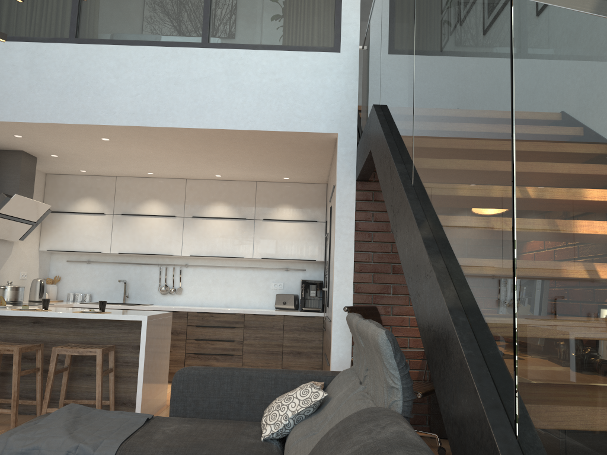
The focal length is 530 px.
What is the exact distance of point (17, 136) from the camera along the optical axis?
4817 mm

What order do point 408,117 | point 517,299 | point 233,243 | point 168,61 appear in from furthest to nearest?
1. point 233,243
2. point 168,61
3. point 408,117
4. point 517,299

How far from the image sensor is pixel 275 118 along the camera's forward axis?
4370mm

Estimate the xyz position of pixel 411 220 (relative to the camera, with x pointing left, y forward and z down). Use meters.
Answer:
(-0.40, 1.94, -0.03)

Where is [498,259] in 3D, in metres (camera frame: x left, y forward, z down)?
(-0.43, 1.17, 0.07)

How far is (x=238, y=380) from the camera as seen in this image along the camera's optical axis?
9.35 feet

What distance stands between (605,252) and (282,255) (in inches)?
221

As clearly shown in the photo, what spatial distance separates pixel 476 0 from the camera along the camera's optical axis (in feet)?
4.58

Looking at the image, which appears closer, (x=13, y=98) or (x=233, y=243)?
(x=13, y=98)

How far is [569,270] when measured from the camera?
854 millimetres

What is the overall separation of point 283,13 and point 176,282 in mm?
3568

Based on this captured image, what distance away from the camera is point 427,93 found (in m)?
1.96

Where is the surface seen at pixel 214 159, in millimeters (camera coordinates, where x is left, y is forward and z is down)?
(909, 5391, -702)

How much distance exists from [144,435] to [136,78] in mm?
3066

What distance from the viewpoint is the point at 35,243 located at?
20.5 feet

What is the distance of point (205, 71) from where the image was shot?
442 cm

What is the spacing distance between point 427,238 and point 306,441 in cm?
98

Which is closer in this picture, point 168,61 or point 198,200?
point 168,61

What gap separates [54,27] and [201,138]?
155 cm

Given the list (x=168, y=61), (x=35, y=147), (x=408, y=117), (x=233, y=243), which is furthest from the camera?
(x=233, y=243)

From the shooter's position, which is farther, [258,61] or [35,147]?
[35,147]

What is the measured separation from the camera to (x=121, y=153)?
209 inches

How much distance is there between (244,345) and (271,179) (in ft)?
6.44
